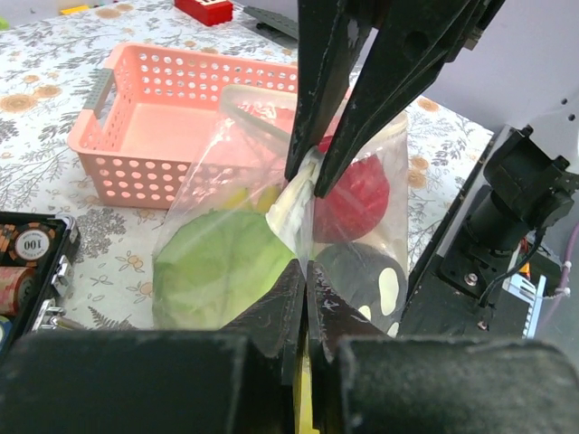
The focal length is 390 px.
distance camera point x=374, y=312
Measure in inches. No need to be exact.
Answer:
It's 8in away.
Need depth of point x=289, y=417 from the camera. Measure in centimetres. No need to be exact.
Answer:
I'd estimate 6cm.
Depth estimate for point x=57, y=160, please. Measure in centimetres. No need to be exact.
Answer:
Its depth is about 46cm.
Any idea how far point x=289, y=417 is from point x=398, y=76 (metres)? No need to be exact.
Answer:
About 0.11m apart.
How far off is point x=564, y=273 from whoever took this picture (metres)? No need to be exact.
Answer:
That's 0.45m.
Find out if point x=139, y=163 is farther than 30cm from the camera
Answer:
yes
